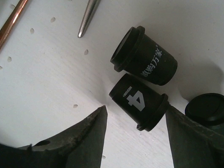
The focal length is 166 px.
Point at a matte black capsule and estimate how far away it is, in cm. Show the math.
Pixel: (138, 103)
Opposite edges: (115, 85), (160, 118)
Size in the image = sqrt((160 - 115)^2 + (118 - 85)^2) = 56 px
True size ≈ 4.3 cm
Depth = focal length * true size / size in the image = 166 * 4.3 / 56 = 12.7 cm
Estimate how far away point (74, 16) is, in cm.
13.5
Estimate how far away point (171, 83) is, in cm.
14.6
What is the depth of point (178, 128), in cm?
10.6
